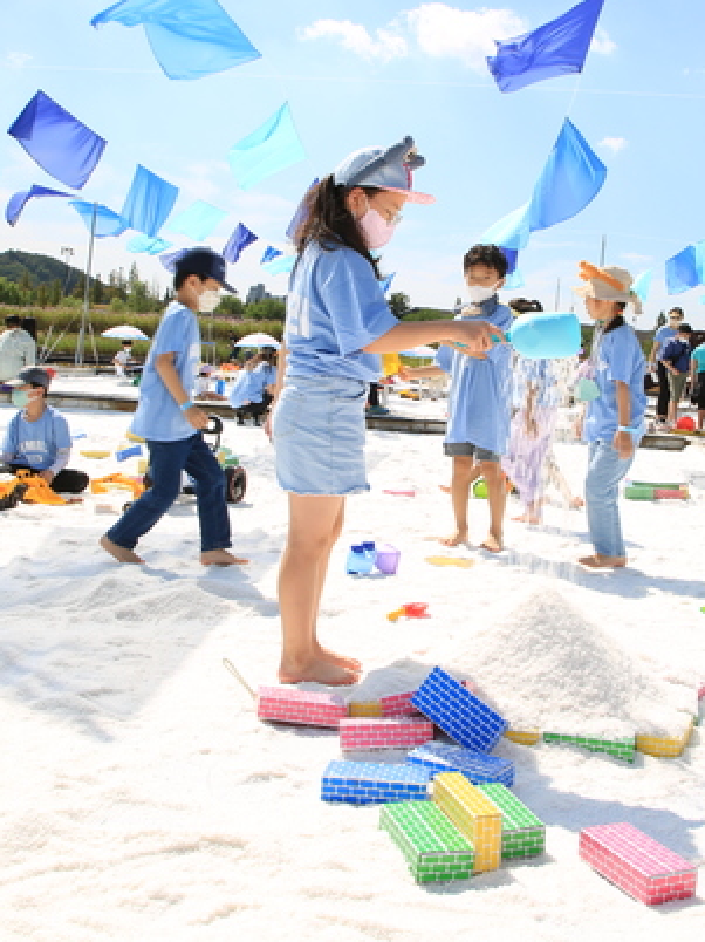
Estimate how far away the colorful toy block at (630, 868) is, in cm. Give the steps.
Endpoints: (582, 829), (689, 897)
Physical size ≈ 27.7 cm
Size in pixels = √((689 − 582)² + (897 − 829)²) = 127 px
Focal length ≈ 860 px
Depth = focal length × physical size / size in pixels = 860 × 27.7 / 127 = 187.6 cm
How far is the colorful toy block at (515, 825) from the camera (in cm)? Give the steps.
Endpoints: (498, 782), (524, 858)
Physical size ≈ 18.7 cm
Size in pixels = √((524 − 498)² + (858 − 782)²) = 80 px
Depth = focal length × physical size / size in pixels = 860 × 18.7 / 80 = 201.0 cm
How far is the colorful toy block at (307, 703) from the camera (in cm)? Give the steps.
Endpoints: (256, 701), (347, 712)
Physical size ≈ 27.9 cm
Size in pixels = √((347 − 256)² + (712 − 701)²) = 92 px
Depth = focal length × physical size / size in pixels = 860 × 27.9 / 92 = 260.8 cm
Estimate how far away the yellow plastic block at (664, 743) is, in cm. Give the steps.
Endpoints: (634, 744), (692, 734)
Physical size ≈ 17.6 cm
Size in pixels = √((692 − 634)² + (744 − 734)²) = 59 px
Depth = focal length × physical size / size in pixels = 860 × 17.6 / 59 = 256.5 cm
